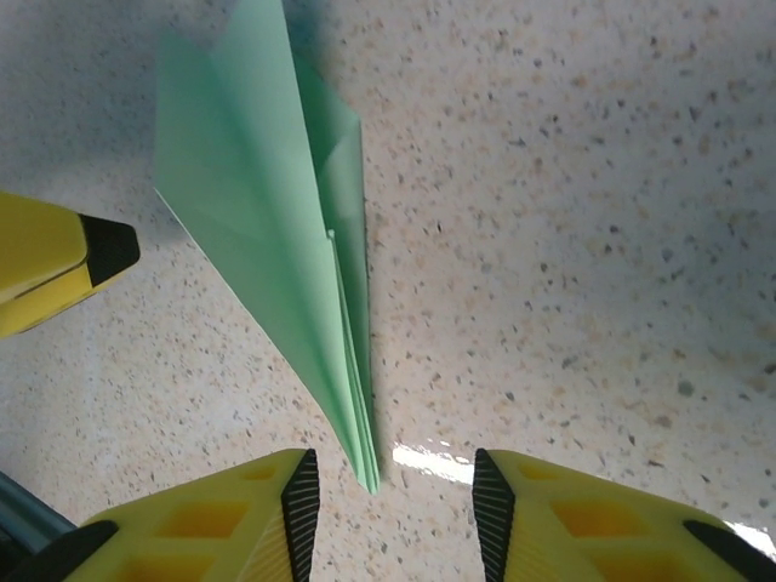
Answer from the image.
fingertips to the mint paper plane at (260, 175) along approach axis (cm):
11.8
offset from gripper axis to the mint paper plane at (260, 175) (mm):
left: 52, up: 33
